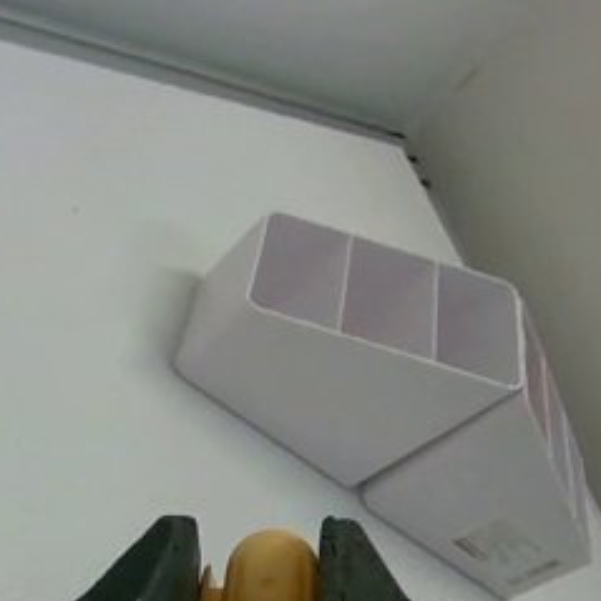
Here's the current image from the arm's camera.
Please tell me the depth of the white organiser at [355, 348] as seen from the camera.
A: 0.059 m B: 0.122 m C: 0.253 m D: 0.523 m
D
How wide must the gripper open to fit around the white organiser at [355, 348]?
A: 0.176 m B: 0.269 m C: 0.115 m
A
